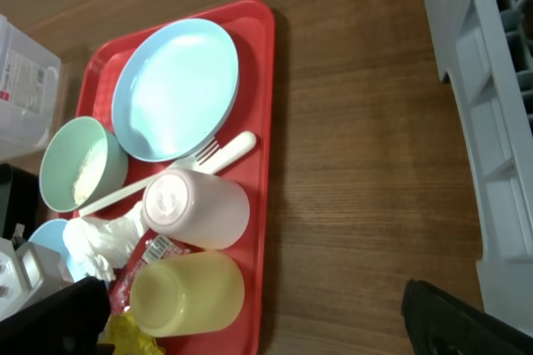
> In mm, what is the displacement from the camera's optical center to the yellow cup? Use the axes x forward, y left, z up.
241, 52, -84
